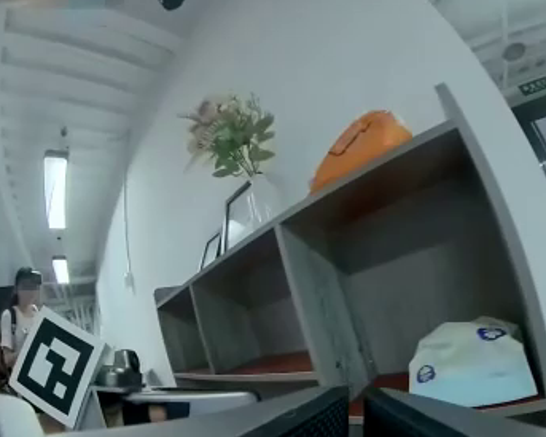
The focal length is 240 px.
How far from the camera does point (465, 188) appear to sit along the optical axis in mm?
263

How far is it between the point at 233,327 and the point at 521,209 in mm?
612

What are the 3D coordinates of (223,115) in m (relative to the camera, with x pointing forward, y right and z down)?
(0.453, -0.094, -0.184)

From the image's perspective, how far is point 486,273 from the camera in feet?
0.74

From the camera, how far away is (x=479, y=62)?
0.872ft

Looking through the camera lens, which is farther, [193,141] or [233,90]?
[233,90]

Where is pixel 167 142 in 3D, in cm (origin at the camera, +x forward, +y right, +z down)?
(121.6, -51.4, -36.7)

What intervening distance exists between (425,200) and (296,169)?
280 millimetres

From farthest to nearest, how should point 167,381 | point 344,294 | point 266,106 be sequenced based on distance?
point 167,381
point 266,106
point 344,294

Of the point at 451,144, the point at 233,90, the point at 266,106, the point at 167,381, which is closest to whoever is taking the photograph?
the point at 451,144

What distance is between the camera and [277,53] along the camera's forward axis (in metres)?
0.65

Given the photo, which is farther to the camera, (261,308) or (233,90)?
(233,90)

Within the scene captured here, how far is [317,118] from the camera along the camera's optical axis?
0.49m

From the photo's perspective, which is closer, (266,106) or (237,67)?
(266,106)

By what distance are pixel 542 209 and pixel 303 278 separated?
340mm

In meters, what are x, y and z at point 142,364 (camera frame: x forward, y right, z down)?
(1.541, -0.998, 0.953)

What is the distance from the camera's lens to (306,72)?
0.55 metres

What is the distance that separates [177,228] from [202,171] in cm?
27.0

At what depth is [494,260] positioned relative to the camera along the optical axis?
0.22 metres

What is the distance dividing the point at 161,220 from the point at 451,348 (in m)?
1.20

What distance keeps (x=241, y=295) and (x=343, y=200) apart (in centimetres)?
40.8

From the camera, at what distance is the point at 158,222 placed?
1185 millimetres

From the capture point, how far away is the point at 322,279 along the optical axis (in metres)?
0.35
